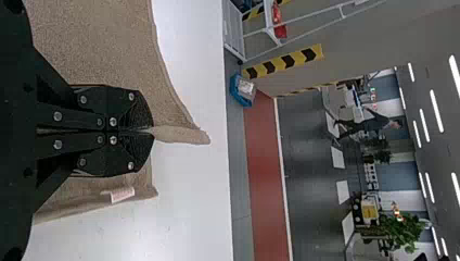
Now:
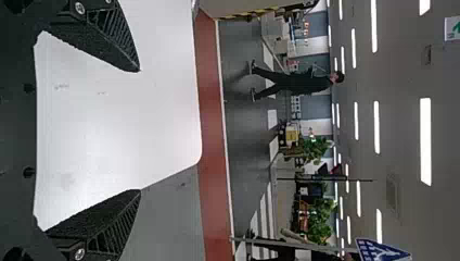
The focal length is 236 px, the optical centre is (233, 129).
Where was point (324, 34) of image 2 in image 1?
[396, 97]
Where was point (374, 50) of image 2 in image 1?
out of view
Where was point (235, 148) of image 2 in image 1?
[300, 229]
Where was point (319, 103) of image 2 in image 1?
[401, 172]
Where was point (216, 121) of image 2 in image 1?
[276, 198]
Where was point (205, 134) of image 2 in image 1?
[264, 214]
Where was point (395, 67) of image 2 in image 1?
out of view
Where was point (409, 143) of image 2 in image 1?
out of view
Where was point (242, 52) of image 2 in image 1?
[303, 124]
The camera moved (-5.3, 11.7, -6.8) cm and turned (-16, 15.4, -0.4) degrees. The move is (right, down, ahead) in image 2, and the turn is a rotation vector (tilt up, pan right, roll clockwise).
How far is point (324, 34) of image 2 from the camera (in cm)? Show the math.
In image 1: (396, 97)
Lens distortion: small
With the camera's turn undone = (396, 97) rotated by (16, -15.4, 0.4) degrees = (324, 35)
Disparity in y = 35 - 34 = 1 px, too small to triangulate
Depth by eye ≈ 1002.9 cm
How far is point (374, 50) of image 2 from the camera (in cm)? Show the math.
In image 1: out of view, so can't triangulate
Depth by eye ≈ 565.9 cm
